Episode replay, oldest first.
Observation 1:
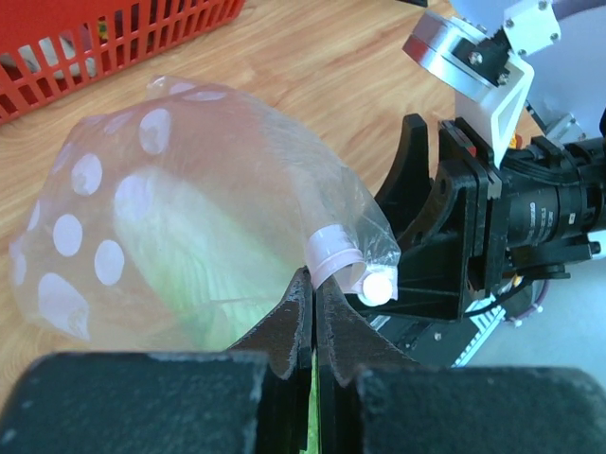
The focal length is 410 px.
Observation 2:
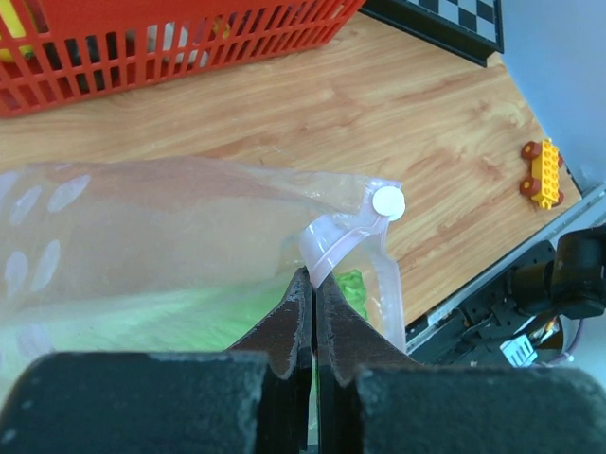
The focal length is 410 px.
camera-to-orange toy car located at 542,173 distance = 58.4 cm.
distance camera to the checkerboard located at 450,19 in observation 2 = 58.7 cm.
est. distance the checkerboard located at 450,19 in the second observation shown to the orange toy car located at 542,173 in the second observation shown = 26.3 cm.
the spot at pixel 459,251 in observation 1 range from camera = 21.4 cm.
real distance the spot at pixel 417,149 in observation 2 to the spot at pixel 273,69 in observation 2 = 21.3 cm.
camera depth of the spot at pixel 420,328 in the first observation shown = 47.2 cm.
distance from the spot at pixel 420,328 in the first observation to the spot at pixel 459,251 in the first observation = 28.3 cm.
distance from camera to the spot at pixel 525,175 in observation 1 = 21.6 cm.
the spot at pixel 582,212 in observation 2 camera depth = 63.8 cm.
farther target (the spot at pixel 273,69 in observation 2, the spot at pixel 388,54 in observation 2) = The spot at pixel 388,54 in observation 2.
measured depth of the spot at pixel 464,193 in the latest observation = 55.3 cm.
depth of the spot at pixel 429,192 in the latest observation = 53.1 cm.
